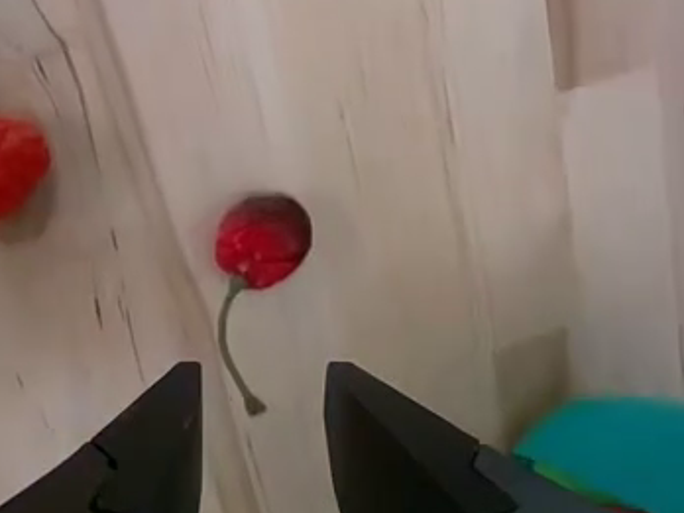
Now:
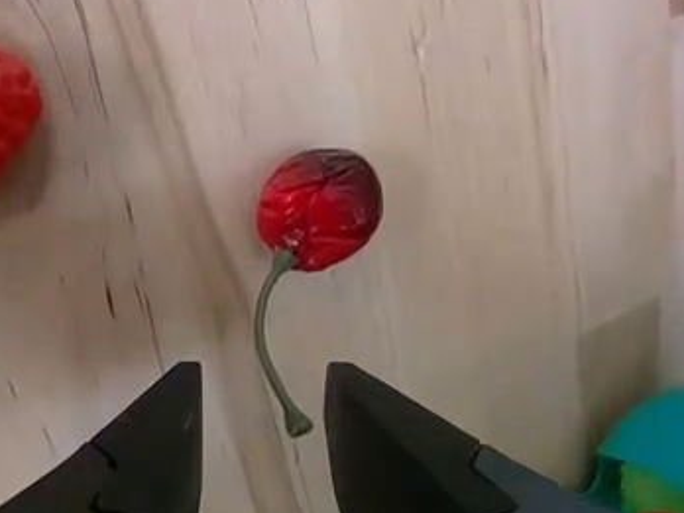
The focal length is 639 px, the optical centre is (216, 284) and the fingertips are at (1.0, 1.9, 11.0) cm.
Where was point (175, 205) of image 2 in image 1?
[150, 236]
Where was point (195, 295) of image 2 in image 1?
[166, 306]
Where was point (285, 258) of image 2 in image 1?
[238, 281]
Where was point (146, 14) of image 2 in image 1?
[130, 93]
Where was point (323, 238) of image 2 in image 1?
[266, 264]
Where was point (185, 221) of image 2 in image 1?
[158, 248]
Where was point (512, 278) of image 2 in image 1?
[431, 298]
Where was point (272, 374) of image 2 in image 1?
[230, 372]
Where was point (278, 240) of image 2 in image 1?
[232, 267]
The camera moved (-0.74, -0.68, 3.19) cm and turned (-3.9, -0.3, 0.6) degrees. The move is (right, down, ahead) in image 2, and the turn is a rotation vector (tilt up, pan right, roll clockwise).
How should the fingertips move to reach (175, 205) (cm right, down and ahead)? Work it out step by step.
Match in image 1: (150, 236)
Lens distortion: small
Corrected for the turn = (150, 236) rotated by (3.9, 0.3, -0.6) degrees = (152, 193)
Shift in x = 152 − 175 = -23 px
Pixels from centre = 152 − 216 = -64 px
Depth = (focal length × move right − pixels from centre × move ahead) / shift = (639 × (-0.74) − (-64) × 3.19) / (-23) = (-472.86 − (-204.16)) / (-23) = -268.7 / (-23) = 11.7 cm
Right of the camera = (x − centre x) × depth / focal length = (175 − 216) × 11.7 / 639 = -0.8 cm
Down from the camera = (y − centre y) × depth / focal length = (205 − 284) × 11.7 / 639 = -1.4 cm
Offset = (right, down, depth) − fingertips = (-0.8, -1.4, 11.7) − (1.0, 1.9, 11.0) = (-1.8, -3.3, 0.7) cm
Would the fingertips close on that exact spot? no
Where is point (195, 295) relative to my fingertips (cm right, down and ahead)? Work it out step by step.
Match in image 1: (166, 306)
Lens distortion: small
Corrected for the turn = (166, 306) rotated by (3.9, 0.3, -0.6) degrees = (169, 263)
Shift in y = 263 − 295 = -32 px
Pixels from centre = 263 − 284 = -21 px
Depth = (focal length × move down − pixels from centre × move ahead) / shift = (639 × (-0.68) − (-21) × 3.19) / (-32) = (-434.52 − (-66.99)) / (-32) = -367.53 / (-32) = 11.5 cm
Right of the camera = (x − centre x) × depth / focal length = (195 − 216) × 11.5 / 639 = -0.4 cm
Down from the camera = (y − centre y) × depth / focal length = (295 − 284) × 11.5 / 639 = 0.2 cm
Offset = (right, down, depth) − fingertips = (-0.4, 0.2, 11.5) − (1.0, 1.9, 11.0) = (-1.4, -1.7, 0.5) cm
Would the fingertips close on that exact spot? maybe
